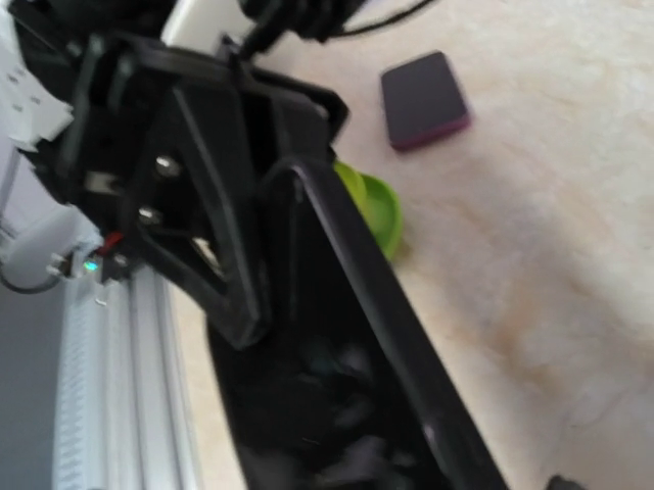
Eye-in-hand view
Find the distance between the point at (381, 293) and the camera. -> Roughly 102 millimeters.
How far off is the point at (300, 437) from whoever took this picture? -> Roughly 114 millimeters.
At what distance from the camera does the point at (112, 164) appear? -> Roughly 178 millimeters.
Give the depth of the point at (485, 231) relative to the camera. -> Roughly 333 millimeters.
Could you figure out which of the point at (198, 206) and the point at (331, 134) is farther away? -> The point at (331, 134).
Tell me how far into the scene the point at (22, 440) sits, measured from the camera. -> Roughly 404 millimeters.
